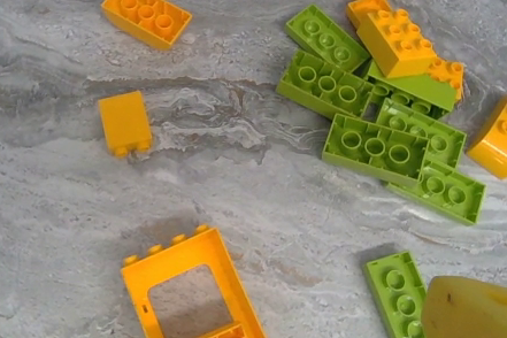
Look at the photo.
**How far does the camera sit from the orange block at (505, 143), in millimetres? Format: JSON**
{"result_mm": 321}

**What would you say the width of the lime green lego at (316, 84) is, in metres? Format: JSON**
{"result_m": 0.036}

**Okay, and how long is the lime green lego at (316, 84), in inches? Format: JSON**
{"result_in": 2.5}

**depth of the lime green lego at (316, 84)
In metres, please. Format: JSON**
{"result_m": 0.333}

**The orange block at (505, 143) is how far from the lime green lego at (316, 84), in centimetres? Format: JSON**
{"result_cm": 14.1}

